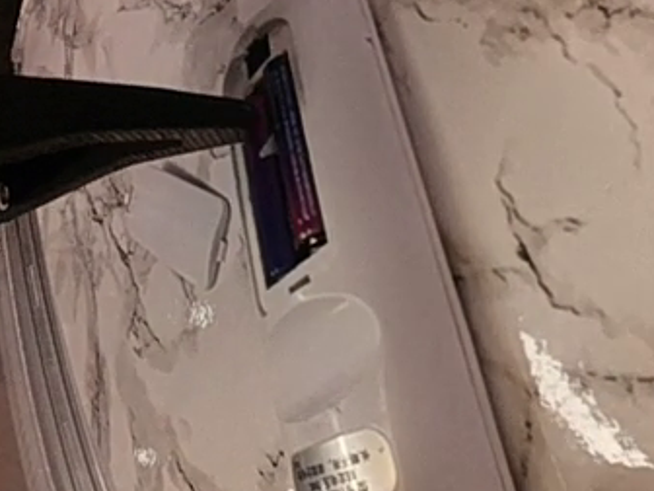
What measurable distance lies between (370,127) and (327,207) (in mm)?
18

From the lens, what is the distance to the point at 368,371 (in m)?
0.11

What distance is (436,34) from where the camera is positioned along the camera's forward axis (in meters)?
0.13

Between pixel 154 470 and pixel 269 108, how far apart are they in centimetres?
14.3

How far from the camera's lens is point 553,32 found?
106 mm

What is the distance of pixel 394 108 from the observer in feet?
0.42

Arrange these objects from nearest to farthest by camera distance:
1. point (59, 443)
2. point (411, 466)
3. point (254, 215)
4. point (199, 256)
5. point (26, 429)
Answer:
point (411, 466) < point (254, 215) < point (199, 256) < point (59, 443) < point (26, 429)

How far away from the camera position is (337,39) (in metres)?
0.13

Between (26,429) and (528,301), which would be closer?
(528,301)

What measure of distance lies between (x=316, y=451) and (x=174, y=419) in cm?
11.1

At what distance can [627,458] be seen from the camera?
89mm

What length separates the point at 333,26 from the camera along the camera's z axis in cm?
13.5

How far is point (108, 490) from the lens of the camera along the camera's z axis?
0.852 feet

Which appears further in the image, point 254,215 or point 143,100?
point 254,215

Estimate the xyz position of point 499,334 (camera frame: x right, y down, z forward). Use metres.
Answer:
(0.029, 0.015, 0.111)

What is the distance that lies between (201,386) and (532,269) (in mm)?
120

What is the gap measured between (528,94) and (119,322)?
0.19 meters

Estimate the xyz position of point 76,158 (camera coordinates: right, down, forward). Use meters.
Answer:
(-0.056, -0.018, 0.142)

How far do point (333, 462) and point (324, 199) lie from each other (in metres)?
0.05

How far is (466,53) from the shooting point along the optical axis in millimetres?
122

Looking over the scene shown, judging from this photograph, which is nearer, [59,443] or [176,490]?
[176,490]

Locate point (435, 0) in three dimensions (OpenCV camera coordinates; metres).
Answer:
(0.022, -0.050, 0.131)

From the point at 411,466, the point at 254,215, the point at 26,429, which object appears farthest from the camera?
the point at 26,429
